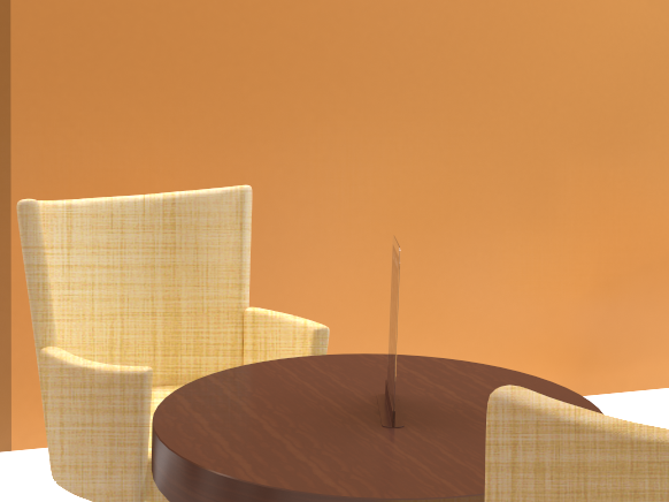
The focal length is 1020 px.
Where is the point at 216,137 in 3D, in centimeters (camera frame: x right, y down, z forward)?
(-39, -38, 347)

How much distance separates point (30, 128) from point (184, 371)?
0.96 meters

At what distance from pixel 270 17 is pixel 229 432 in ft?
6.37

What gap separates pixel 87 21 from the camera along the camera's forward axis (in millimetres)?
3281

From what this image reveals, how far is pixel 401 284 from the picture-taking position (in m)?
3.77

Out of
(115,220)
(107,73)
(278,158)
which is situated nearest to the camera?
(115,220)

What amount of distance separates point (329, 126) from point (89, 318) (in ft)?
3.98

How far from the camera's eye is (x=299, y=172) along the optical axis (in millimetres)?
3581

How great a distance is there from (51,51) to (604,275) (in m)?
2.25

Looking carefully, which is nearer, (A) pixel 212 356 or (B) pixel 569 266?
(A) pixel 212 356

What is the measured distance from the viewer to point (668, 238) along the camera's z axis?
413 centimetres

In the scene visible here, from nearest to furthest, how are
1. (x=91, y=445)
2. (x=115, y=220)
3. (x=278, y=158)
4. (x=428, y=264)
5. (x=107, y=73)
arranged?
(x=91, y=445)
(x=115, y=220)
(x=107, y=73)
(x=278, y=158)
(x=428, y=264)

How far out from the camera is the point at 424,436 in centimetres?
186

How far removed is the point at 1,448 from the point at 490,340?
176cm

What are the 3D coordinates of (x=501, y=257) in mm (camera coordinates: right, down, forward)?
(644, 25, 3892)

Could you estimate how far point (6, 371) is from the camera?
338 centimetres

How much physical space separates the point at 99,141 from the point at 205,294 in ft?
2.46

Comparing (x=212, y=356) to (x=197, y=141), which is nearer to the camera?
(x=212, y=356)

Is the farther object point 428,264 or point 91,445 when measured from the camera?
point 428,264

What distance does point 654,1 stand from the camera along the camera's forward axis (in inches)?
155

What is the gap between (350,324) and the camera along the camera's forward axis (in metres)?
3.73

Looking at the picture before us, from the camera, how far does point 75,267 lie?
269 cm

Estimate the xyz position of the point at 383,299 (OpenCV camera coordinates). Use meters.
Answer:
(0.18, 0.18, 3.76)
